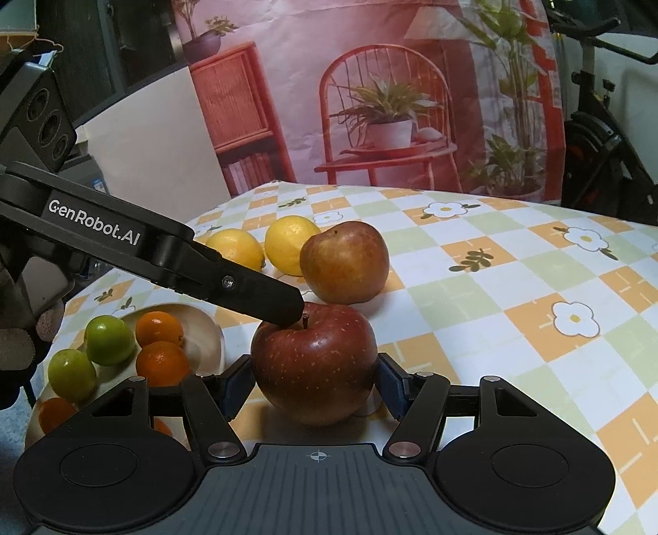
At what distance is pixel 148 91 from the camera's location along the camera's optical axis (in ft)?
3.056

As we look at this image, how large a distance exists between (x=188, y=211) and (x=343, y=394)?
4.261 feet

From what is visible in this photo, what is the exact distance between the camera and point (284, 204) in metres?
0.504

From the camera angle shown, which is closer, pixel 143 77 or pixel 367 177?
pixel 367 177

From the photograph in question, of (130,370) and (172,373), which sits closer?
(172,373)

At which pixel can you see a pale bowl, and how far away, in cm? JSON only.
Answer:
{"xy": [205, 324], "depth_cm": 22.0}

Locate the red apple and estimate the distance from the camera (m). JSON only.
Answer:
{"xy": [314, 362], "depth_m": 0.115}

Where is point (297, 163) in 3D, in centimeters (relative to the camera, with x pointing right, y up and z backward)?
(-5.2, 36.9, -85.8)

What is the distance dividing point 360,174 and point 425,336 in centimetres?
79.7

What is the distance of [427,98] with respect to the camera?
74.9 centimetres

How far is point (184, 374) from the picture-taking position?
0.187 metres

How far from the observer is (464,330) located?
18.3 centimetres

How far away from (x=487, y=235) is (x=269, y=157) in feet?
2.382

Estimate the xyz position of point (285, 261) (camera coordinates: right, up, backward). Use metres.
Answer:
(-0.026, 0.023, -0.269)

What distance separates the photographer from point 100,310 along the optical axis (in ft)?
1.140

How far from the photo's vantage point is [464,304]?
8.01 inches

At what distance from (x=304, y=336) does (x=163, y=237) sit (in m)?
0.065

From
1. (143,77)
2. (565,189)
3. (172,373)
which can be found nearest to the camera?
(172,373)

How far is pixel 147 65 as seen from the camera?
0.969 m
